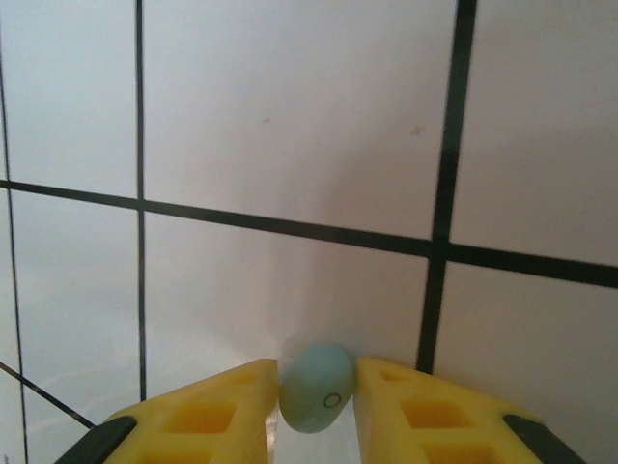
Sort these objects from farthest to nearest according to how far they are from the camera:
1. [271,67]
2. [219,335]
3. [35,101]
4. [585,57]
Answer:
[35,101] > [219,335] > [271,67] > [585,57]

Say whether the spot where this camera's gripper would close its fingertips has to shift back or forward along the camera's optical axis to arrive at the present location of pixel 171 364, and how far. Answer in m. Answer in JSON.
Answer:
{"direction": "forward", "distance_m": 0.038}

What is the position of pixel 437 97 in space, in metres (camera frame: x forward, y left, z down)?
(0.077, -0.026, -0.028)

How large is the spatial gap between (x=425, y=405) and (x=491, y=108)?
0.188 ft

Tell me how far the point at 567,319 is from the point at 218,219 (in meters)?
0.088

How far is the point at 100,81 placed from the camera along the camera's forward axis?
5.30 inches

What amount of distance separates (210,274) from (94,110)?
79mm

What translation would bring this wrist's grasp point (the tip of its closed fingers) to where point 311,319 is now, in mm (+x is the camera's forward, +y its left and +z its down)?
(6, 1, -13)

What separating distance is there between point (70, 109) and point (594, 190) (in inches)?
6.65

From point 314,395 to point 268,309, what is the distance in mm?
27

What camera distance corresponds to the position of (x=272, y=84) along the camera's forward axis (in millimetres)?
97

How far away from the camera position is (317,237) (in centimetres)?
9.6

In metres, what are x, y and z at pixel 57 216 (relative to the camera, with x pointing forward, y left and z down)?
(0.160, 0.106, -0.008)

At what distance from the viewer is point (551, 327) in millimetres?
71

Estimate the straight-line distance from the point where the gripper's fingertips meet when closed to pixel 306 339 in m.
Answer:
0.011

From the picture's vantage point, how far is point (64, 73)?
0.146 metres

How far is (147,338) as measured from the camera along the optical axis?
0.448 ft

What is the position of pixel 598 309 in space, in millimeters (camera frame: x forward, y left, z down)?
(67, -52, 13)

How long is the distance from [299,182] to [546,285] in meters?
0.058

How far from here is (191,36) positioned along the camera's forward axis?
11.0cm

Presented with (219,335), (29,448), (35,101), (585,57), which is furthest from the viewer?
(29,448)

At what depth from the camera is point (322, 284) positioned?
3.79 inches

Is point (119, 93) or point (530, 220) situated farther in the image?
point (119, 93)

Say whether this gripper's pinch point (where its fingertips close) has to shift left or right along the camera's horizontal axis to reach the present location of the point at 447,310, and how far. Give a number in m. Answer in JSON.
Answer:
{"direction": "right", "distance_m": 0.027}

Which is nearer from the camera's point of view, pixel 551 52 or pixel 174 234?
pixel 551 52

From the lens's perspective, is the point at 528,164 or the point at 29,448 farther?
the point at 29,448

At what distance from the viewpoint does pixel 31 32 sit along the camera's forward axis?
155 millimetres
